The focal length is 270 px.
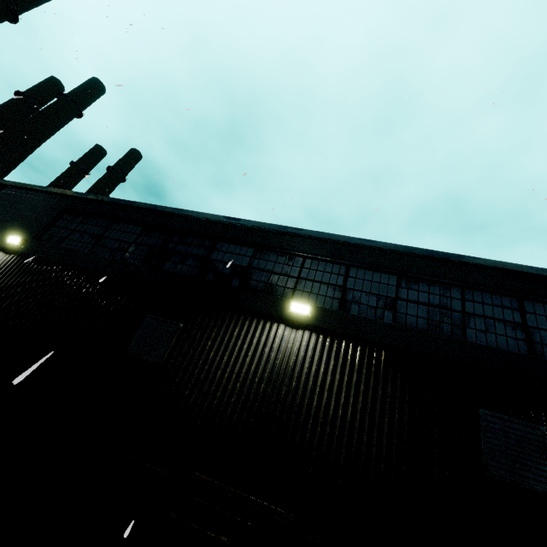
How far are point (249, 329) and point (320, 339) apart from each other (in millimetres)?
1622

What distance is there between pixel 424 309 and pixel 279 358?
3551 millimetres

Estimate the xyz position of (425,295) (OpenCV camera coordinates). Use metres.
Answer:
(3.65, 0.52, 6.58)

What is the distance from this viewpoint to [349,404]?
530 centimetres

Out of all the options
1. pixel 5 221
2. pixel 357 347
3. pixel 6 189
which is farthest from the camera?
pixel 6 189

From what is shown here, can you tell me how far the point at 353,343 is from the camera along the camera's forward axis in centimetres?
596

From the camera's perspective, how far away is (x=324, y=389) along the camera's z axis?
550 centimetres

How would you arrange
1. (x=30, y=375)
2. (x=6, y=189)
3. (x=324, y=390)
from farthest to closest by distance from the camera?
(x=6, y=189), (x=30, y=375), (x=324, y=390)

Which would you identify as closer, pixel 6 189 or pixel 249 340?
pixel 249 340

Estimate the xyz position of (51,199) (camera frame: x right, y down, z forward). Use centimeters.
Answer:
(-813, -271, 1002)

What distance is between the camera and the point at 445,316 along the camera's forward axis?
623 centimetres

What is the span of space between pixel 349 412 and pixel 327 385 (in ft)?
2.00

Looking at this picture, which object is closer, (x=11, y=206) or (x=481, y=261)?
(x=481, y=261)

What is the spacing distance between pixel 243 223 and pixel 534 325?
24.3 feet

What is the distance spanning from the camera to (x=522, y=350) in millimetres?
5668

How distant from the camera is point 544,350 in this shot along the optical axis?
18.5 ft

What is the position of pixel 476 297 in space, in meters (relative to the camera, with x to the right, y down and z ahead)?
(4.76, 0.57, 6.41)

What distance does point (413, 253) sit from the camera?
7.00 metres

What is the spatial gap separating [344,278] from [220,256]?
11.5 ft

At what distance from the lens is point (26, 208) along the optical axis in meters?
9.89

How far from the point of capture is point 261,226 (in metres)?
8.02

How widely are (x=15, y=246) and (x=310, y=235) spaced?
30.8 ft

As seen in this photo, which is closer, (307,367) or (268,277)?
(307,367)
